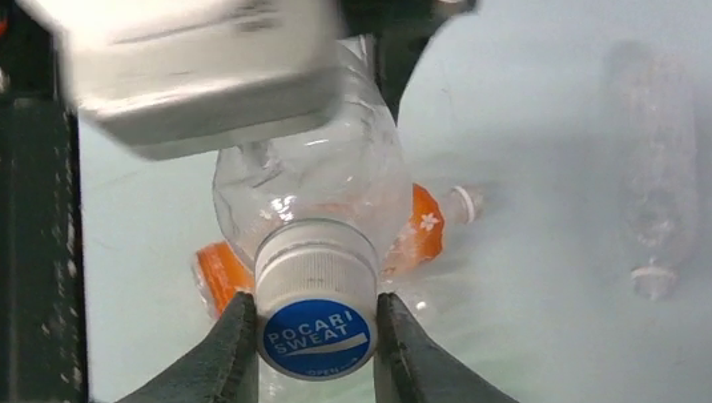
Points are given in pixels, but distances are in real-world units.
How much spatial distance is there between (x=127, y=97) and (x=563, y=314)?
457mm

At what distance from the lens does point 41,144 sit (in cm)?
41.8

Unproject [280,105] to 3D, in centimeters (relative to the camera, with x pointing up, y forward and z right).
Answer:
(1.5, 9.1, -1.2)

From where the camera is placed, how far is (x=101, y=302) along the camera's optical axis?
0.395 metres

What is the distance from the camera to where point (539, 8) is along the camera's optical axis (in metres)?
0.572

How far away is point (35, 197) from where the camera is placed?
40.5cm

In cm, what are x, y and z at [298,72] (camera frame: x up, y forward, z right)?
(1.8, 8.2, -0.8)

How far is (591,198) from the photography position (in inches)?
20.38

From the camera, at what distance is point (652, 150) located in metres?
0.494

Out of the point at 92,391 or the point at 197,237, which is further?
the point at 197,237

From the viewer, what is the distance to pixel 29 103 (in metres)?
0.425

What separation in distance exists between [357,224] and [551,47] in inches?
18.65

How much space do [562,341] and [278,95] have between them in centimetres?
44.1

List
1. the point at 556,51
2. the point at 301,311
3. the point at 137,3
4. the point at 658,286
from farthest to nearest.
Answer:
the point at 556,51
the point at 658,286
the point at 301,311
the point at 137,3

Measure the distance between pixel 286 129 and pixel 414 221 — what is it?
0.307 meters

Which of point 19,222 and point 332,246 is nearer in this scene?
point 332,246

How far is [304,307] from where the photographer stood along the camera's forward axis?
0.402ft

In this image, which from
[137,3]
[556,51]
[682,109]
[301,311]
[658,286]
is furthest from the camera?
[556,51]

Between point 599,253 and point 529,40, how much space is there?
20.9 cm

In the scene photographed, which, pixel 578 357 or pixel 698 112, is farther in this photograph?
pixel 698 112

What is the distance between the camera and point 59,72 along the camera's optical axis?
0.439m

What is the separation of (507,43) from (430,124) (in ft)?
0.396

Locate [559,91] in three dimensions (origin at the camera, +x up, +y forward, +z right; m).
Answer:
(0.101, 0.546, 0.187)
